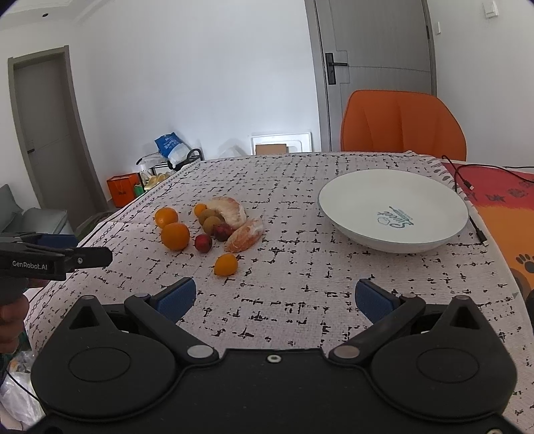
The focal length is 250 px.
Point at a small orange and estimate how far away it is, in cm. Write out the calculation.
Pixel: (226, 264)
Edge pixels: (214, 264), (238, 264)
Apparent span = 238 − 214 = 24 px
Physical span ≈ 2.7 cm
Distance = focal length × physical span ÷ apparent span = 250 × 2.7 ÷ 24 = 28.1 cm
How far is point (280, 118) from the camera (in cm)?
174.3
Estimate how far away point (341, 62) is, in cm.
141.2
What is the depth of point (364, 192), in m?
0.37
